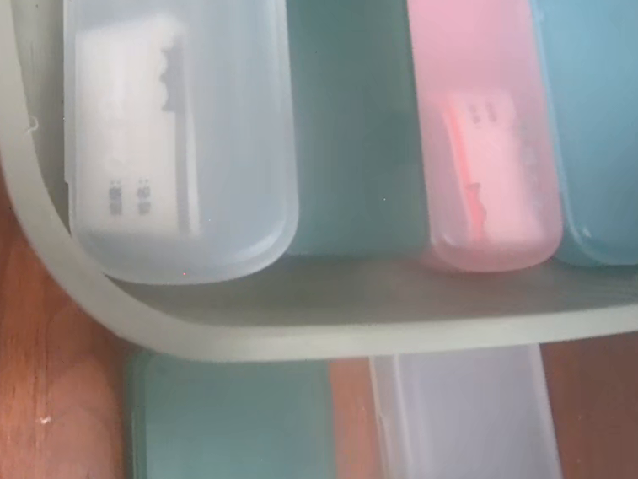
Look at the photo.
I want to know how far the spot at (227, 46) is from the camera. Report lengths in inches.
7.4 inches

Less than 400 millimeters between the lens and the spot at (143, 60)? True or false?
true

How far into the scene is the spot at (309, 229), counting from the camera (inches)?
8.0 inches

